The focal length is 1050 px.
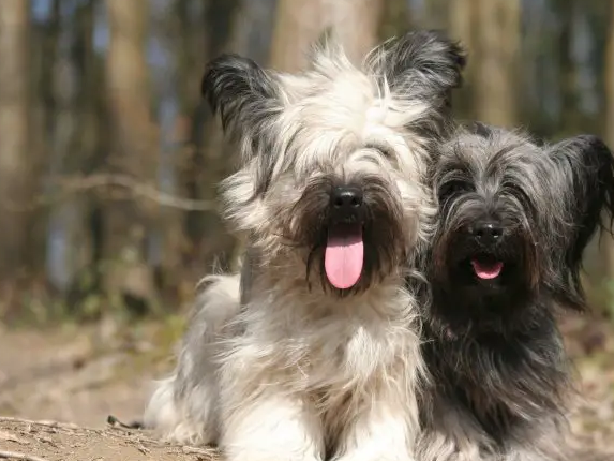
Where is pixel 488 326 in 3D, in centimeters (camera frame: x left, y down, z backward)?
(-78, 41, -447)

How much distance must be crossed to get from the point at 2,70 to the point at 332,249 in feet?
44.1

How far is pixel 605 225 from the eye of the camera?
16.9 feet

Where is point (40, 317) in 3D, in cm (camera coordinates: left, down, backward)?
(322, 105, -1277)

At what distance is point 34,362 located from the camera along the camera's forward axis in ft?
33.8

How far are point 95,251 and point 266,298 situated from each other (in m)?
12.5

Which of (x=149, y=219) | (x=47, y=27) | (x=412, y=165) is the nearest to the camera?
(x=412, y=165)

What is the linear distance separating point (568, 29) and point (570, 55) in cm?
92

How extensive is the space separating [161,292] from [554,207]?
7.66 m

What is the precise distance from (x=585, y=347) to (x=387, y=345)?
19.1ft

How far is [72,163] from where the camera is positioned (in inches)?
1020

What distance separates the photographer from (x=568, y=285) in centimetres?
478

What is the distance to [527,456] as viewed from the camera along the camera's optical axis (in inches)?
183

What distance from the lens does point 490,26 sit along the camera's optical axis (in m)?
15.1

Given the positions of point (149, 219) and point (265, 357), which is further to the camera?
point (149, 219)

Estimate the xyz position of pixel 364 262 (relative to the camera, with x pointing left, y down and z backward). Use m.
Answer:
(-0.23, 0.13, -4.21)

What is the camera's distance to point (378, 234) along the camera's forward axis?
4192mm

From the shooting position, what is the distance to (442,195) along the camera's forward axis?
14.7 feet

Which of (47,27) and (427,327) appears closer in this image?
(427,327)

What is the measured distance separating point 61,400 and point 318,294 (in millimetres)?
4705

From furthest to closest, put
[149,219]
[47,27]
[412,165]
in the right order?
[47,27] > [149,219] > [412,165]

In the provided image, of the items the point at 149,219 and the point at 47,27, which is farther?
the point at 47,27

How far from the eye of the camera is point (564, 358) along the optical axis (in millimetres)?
4806
